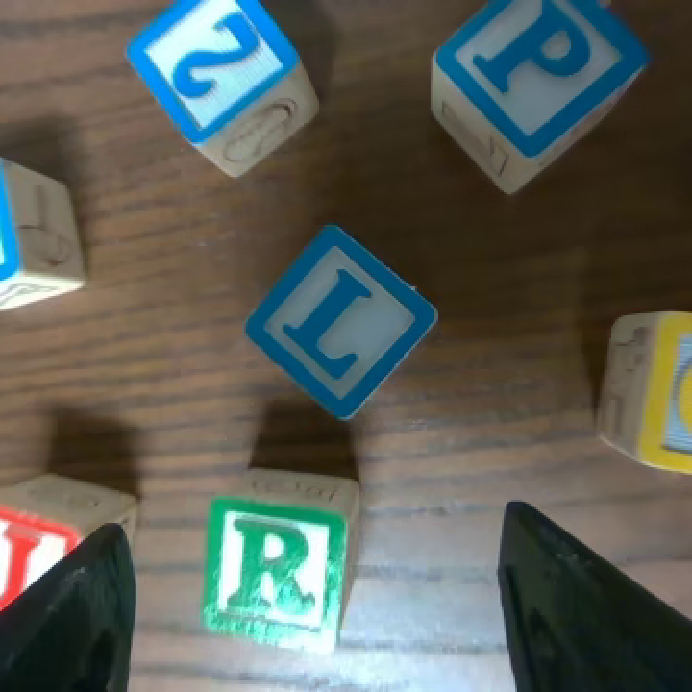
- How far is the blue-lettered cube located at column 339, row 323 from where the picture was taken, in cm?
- 12.9 centimeters.
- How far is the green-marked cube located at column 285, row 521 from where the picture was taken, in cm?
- 13.1 centimeters.
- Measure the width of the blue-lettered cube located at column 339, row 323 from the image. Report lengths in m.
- Approximately 0.030 meters.
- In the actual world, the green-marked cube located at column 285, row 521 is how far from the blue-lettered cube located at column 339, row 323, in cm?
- 4.3 centimeters
